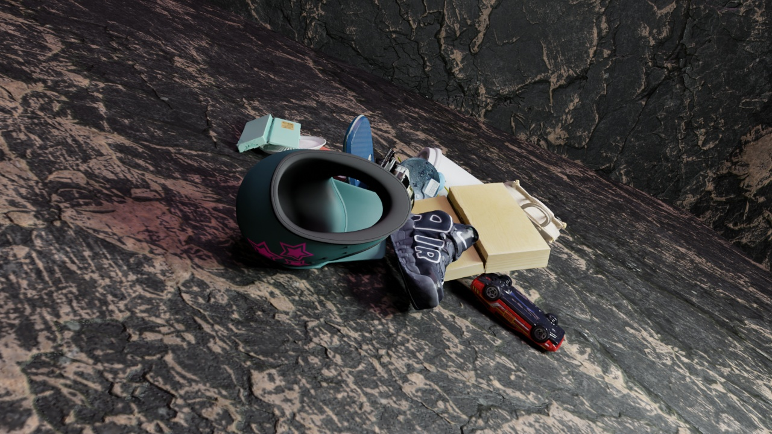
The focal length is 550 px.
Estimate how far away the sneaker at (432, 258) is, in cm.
94.7
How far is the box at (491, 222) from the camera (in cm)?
110.2
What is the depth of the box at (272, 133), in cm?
127.9
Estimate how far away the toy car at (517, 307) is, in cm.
101.2
